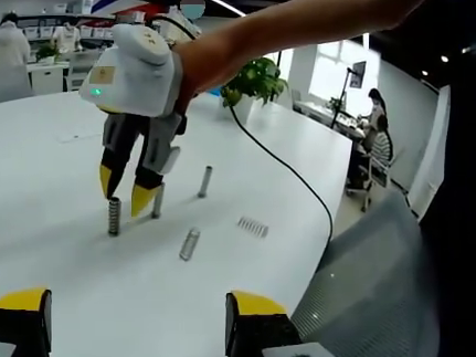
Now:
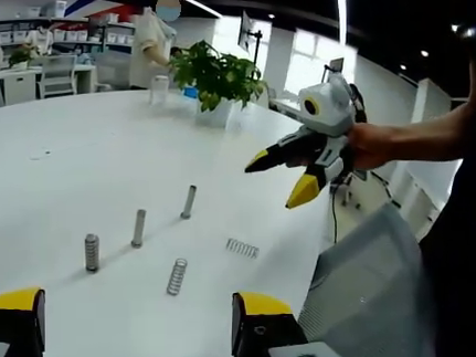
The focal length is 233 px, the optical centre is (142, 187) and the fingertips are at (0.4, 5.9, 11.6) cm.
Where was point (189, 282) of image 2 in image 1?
[201, 250]
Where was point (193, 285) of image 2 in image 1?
[204, 254]
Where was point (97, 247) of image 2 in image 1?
[120, 211]
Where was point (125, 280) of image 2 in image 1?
[142, 244]
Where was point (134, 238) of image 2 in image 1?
[153, 210]
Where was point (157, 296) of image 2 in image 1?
[171, 263]
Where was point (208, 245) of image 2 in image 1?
[221, 221]
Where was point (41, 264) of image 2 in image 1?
[60, 234]
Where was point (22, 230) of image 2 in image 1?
[45, 203]
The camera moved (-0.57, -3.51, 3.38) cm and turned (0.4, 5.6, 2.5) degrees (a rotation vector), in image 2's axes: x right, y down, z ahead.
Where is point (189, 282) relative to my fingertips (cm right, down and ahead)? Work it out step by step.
Same point in image 1: (201, 250)
Lens distortion: too large to triangulate
Depth ~ 27.3 cm
Right of the camera ~ 5.9 cm
Down from the camera ~ 12.0 cm
From the fingertips = (right, down, depth) - fingertips = (5.9, 12.0, 27.3) - (0.4, 5.9, 11.6) = (5.5, 6.1, 15.7) cm
Would closing now pinch that exact spot? no
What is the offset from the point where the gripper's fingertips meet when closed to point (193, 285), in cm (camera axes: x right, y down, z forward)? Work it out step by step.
Same point in image 1: (204, 254)
Lens distortion: too large to triangulate
Depth ~ 27.0 cm
Right of the camera ~ 6.3 cm
Down from the camera ~ 12.4 cm
From the fingertips = (right, down, depth) - fingertips = (6.3, 12.4, 27.0) - (0.4, 5.9, 11.6) = (5.9, 6.5, 15.4) cm
Would closing now pinch that exact spot? no
